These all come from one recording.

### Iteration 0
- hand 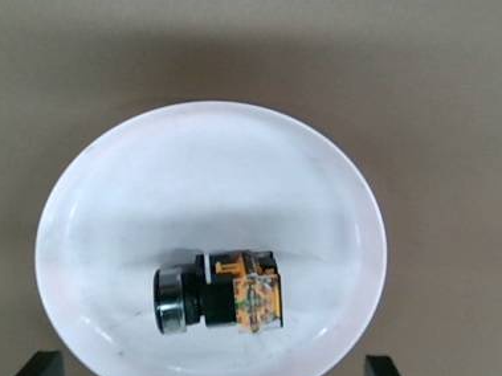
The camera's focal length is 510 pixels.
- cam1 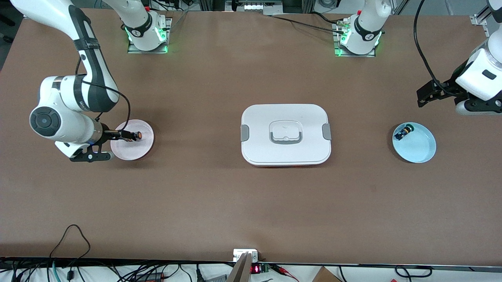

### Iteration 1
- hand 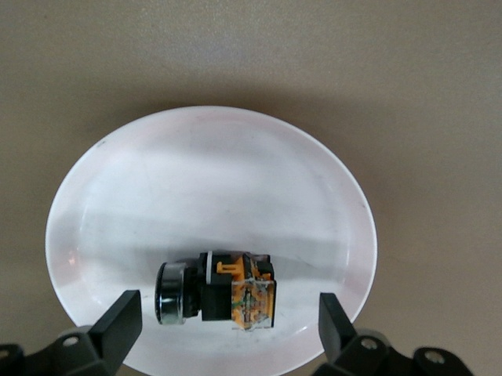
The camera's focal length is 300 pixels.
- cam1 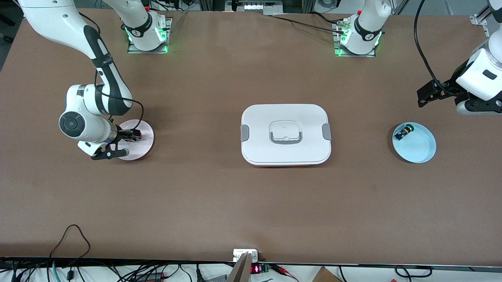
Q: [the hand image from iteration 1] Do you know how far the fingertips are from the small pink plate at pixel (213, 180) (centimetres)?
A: 6.6
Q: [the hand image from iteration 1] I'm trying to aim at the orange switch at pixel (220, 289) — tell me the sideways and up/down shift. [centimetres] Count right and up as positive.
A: [-0.7, 0.5]
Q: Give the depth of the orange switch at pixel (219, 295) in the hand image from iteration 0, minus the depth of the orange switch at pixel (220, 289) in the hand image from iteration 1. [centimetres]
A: 10.0
